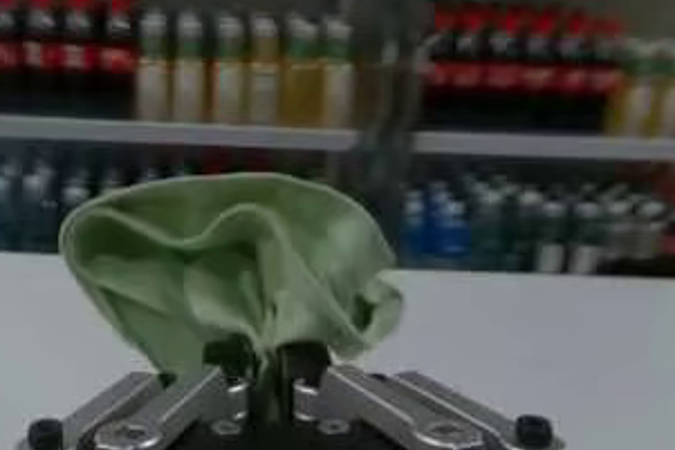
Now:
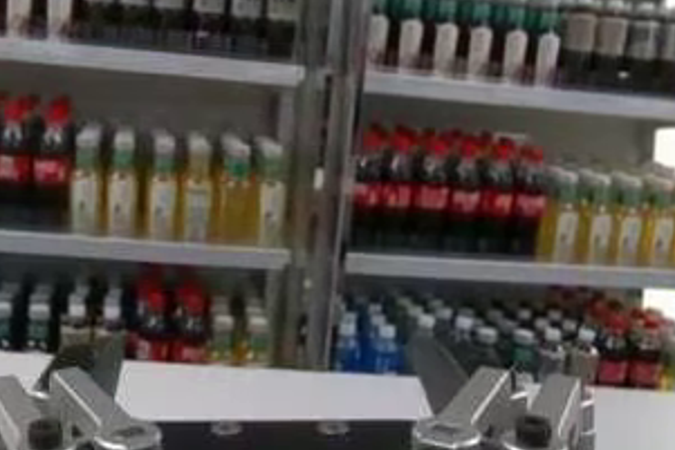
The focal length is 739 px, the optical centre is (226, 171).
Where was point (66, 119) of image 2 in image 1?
[128, 5]
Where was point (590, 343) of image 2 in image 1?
[655, 217]
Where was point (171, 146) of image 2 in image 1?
[236, 30]
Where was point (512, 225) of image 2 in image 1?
[583, 99]
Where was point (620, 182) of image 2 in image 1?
out of view
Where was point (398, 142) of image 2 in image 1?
[469, 17]
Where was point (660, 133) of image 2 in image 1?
out of view
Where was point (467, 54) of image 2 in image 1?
out of view
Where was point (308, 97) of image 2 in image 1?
out of view
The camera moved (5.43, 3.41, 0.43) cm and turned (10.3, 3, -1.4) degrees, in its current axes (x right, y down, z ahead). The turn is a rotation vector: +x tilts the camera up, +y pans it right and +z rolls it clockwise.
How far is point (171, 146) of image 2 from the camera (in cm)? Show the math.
In image 1: (236, 30)
Lens distortion: small
Corrected for the turn = (236, 30) rotated by (-10.3, -3, 1.4) degrees = (199, 164)
Parallax in x = 199 - 171 = 28 px
Pixels from centre = 199 - 226 = -27 px
Depth = (focal length · move right - pixels from centre · move ahead) / parallax = (739 · 5.43 - (-27) · 0.43) / 28 = (4012.77 - (-11.61)) / 28 = 4024.38 / 28 = 143.7 cm
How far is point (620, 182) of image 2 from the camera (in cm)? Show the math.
In image 1: out of view, so can't triangulate
Estimated depth ≈ 154.8 cm
